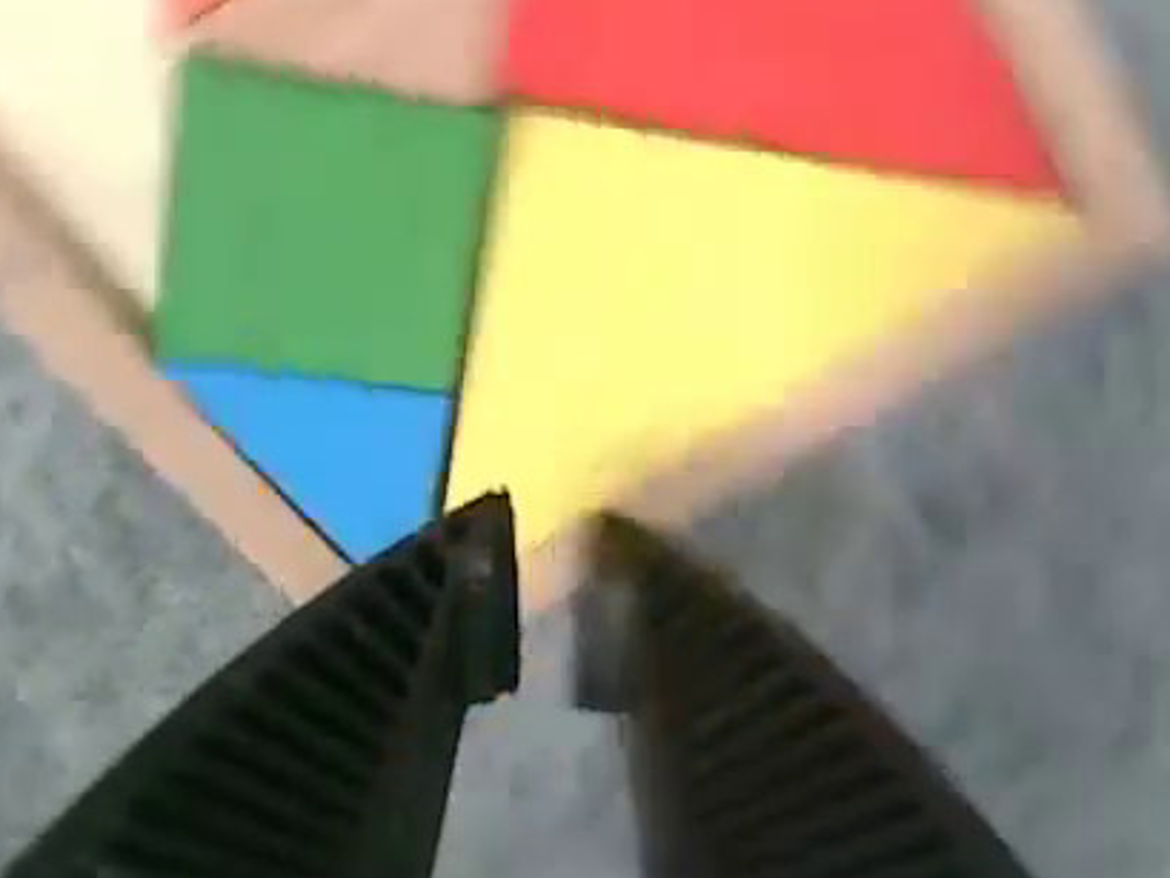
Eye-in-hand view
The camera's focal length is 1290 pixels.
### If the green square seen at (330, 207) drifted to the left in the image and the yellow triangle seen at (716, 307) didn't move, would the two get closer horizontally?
No.

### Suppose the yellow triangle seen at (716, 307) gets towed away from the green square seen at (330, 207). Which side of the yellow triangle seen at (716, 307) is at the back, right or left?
Left.

